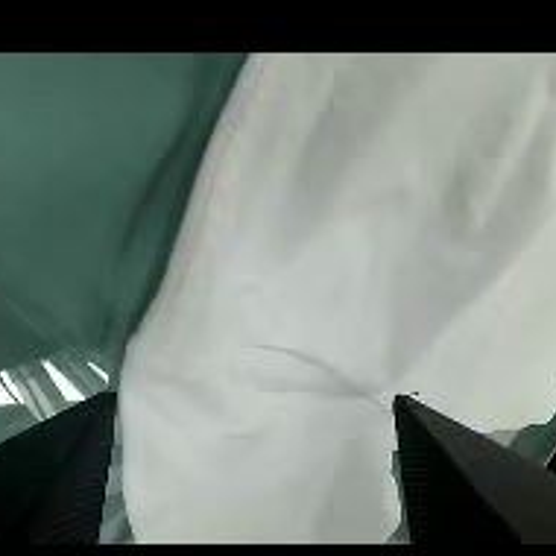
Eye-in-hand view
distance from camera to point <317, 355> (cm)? approx. 28.6 centimetres
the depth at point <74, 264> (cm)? approx. 17.5 centimetres
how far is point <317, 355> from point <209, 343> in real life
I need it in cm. approx. 7.1 centimetres
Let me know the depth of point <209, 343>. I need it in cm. approx. 22.8 centimetres
